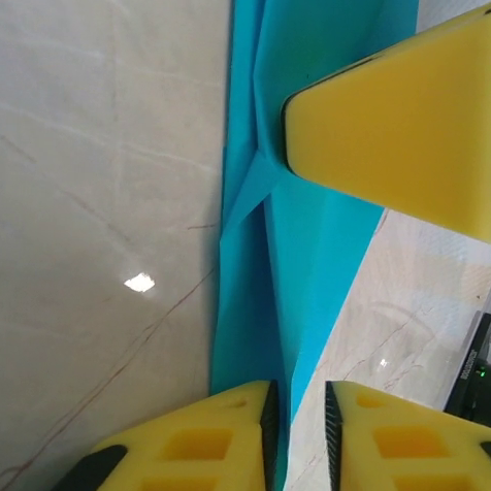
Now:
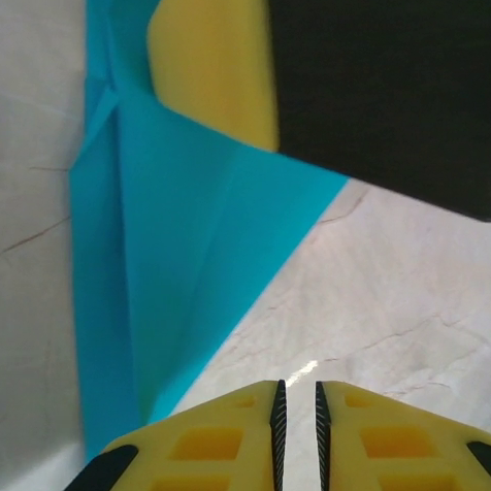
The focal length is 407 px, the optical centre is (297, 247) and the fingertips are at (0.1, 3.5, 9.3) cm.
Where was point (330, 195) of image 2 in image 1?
[376, 221]
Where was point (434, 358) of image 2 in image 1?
[416, 344]
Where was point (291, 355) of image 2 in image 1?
[339, 364]
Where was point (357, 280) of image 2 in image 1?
[380, 287]
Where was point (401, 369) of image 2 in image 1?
[398, 359]
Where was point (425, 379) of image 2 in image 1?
[410, 363]
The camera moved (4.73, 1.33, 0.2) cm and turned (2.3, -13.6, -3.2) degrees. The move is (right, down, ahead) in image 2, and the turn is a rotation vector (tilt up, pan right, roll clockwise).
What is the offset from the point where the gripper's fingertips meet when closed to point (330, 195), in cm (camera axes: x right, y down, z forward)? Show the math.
Match in image 1: (376, 221)
Lens distortion: small
With the camera's turn undone = (376, 221) rotated by (-2.3, 13.6, 3.2) degrees = (484, 244)
Disparity in x = 484 − 330 = 154 px
Pixels from centre = 484 − 297 = 187 px
Depth = (focal length × move right − pixels from centre × move ahead) ÷ disparity = (407 × 4.73 − 187 × 0.2) ÷ 154 = (1925.11 − 37.4) ÷ 154 = 1887.71 ÷ 154 = 12.3 cm
Right of the camera = (x − centre x) × depth ÷ focal length = (330 − 297) × 12.3 ÷ 407 = 1.0 cm
Down from the camera = (y − centre y) × depth ÷ focal length = (195 − 247) × 12.3 ÷ 407 = -1.6 cm
From the fingertips = (right, down, depth) − fingertips = (1.0, -1.6, 12.3) − (0.1, 3.5, 9.3) = (0.9, -5.1, 3.0) cm
Would the fingertips close on that exact spot? no
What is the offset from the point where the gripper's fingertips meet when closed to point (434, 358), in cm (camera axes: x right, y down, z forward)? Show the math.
Match in image 1: (416, 344)
Lens distortion: small
With the camera's turn undone = (416, 344) rotated by (-2.3, 13.6, 3.2) degrees = (526, 383)
Disparity in x = 526 − 434 = 92 px
Pixels from centre = 526 − 297 = 229 px
Depth = (focal length × move right − pixels from centre × move ahead) ÷ disparity = (407 × 4.73 − 229 × 0.2) ÷ 92 = (1925.11 − 45.8) ÷ 92 = 1879.31 ÷ 92 = 20.4 cm
Right of the camera = (x − centre x) × depth ÷ focal length = (434 − 297) × 20.4 ÷ 407 = 6.9 cm
Down from the camera = (y − centre y) × depth ÷ focal length = (358 − 247) × 20.4 ÷ 407 = 5.6 cm
From the fingertips = (right, down, depth) − fingertips = (6.9, 5.6, 20.4) − (0.1, 3.5, 9.3) = (6.8, 2.1, 11.1) cm
Would the fingertips close on that exact spot? no
